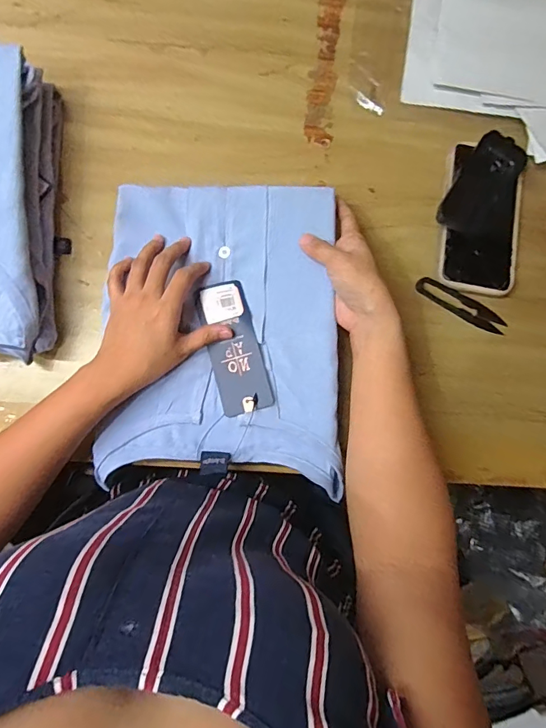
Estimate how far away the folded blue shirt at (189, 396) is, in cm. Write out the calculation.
Endpoints: (332, 189), (332, 499)
Actual span: about 28.0 cm
Apparent span = 499 - 189 = 310 px
Focal length: about 440 px
Distance from the camera = focal length * actual span / apparent span = 440 * 28.0 / 310 = 39.7 cm
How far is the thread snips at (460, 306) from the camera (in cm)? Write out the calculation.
Endpoints: (416, 281), (504, 331)
Actual span: about 10.1 cm
Apparent span = sqrt((504 - 416)^2 + (331 - 281)^2) = 101 px
Distance from the camera = focal length * actual span / apparent span = 440 * 10.1 / 101 = 44.0 cm
